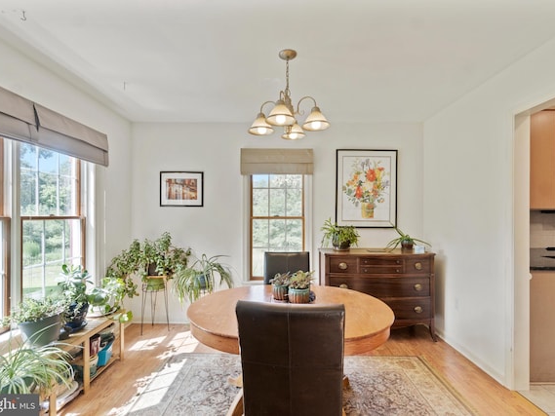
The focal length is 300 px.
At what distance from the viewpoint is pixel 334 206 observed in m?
3.62

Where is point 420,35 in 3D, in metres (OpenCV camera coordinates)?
(0.89, -1.07, 1.82)

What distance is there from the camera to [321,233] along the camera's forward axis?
3628mm

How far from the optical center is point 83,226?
2.90 meters

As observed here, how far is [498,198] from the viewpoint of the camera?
7.58 feet

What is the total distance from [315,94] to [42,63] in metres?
2.16

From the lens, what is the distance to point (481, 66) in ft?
7.26

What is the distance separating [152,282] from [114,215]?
0.84m

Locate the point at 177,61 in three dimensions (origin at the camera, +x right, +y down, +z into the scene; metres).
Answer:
(-0.74, -1.08, 2.20)

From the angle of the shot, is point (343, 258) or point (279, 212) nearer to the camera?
point (343, 258)

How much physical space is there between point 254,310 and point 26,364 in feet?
4.65

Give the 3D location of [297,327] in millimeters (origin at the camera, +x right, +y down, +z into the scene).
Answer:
(81, 469, 1156)

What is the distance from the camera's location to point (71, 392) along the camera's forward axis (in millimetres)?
2073

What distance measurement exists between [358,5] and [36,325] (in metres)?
2.68

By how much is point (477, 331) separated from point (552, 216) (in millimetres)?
1572

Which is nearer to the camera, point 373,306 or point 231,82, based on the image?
point 373,306

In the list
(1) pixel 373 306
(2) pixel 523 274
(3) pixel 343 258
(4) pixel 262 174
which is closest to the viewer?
(1) pixel 373 306

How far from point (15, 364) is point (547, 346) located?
3.59 meters

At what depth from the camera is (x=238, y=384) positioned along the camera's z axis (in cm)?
223

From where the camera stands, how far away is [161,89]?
2702 millimetres

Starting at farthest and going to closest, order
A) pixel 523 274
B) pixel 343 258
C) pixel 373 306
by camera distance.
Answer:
pixel 343 258, pixel 523 274, pixel 373 306

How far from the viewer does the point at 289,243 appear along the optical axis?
370cm

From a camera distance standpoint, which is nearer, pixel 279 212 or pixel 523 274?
pixel 523 274
